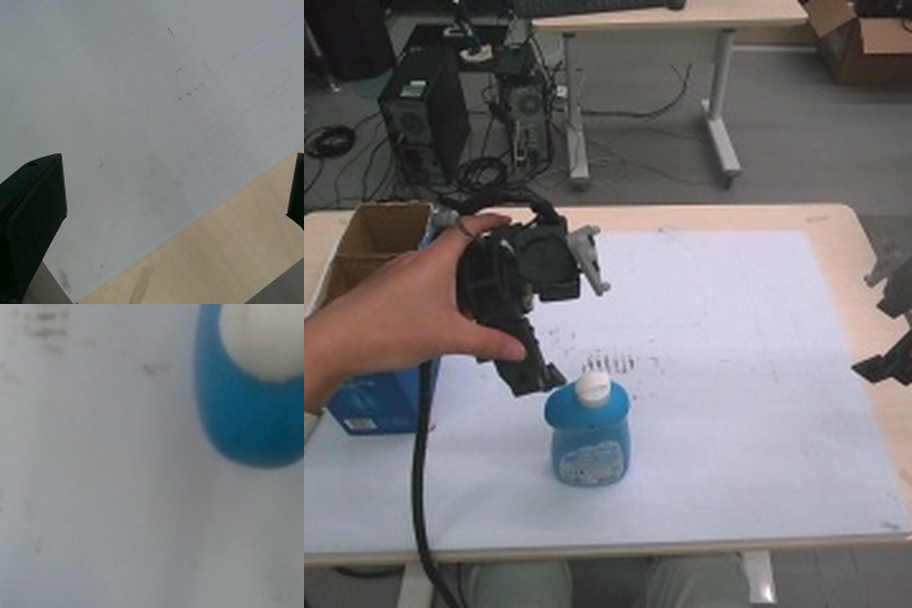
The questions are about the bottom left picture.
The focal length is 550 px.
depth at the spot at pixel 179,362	34.9 centimeters
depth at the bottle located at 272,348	15.3 centimeters
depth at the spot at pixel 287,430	18.2 centimeters
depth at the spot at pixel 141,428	36.0 centimeters
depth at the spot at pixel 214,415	18.9 centimeters
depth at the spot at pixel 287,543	35.2 centimeters
